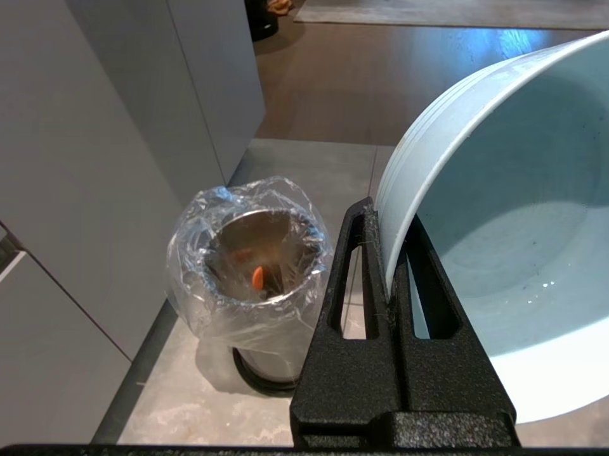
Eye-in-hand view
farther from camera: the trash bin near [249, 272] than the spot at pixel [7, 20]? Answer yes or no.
Yes.

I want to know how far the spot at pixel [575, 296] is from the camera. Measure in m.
0.191 m.

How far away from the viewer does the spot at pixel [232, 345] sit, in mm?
654 mm.

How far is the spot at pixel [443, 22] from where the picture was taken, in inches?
73.3 in.

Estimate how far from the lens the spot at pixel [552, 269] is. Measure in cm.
19.8 cm.

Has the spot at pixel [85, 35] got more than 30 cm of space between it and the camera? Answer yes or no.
Yes.

